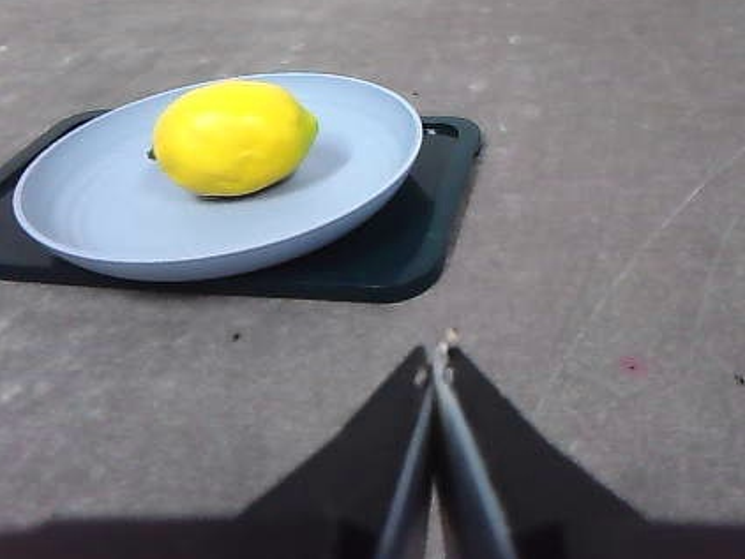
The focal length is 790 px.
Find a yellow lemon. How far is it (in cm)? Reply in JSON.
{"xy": [232, 138], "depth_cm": 38.5}
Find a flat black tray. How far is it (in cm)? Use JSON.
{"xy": [405, 254], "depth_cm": 36.6}
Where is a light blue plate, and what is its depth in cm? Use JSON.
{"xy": [87, 212], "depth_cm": 40.9}
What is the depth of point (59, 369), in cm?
33.2
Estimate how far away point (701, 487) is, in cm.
25.6
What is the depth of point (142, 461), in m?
0.29
